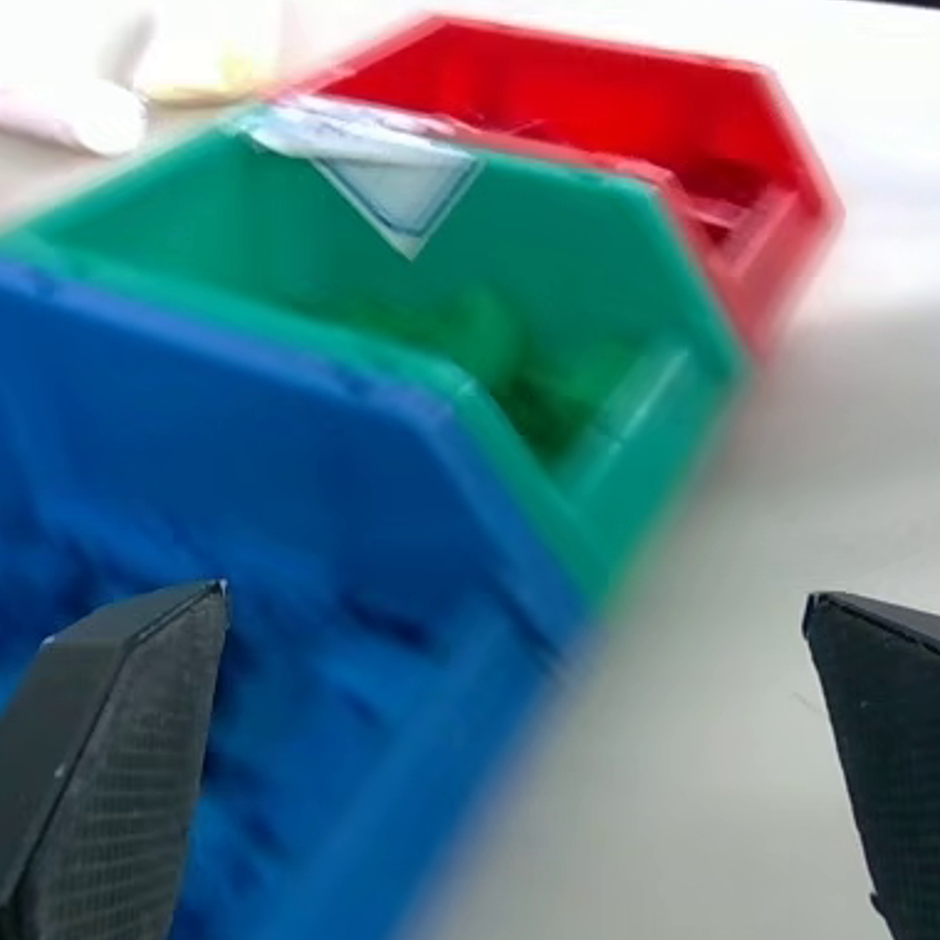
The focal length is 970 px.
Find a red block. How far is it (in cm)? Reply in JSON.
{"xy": [706, 127], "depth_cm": 37.0}
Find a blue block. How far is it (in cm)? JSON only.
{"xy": [404, 629], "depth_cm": 22.3}
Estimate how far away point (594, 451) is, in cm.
24.4
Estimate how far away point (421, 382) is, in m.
0.20
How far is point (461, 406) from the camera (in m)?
0.20
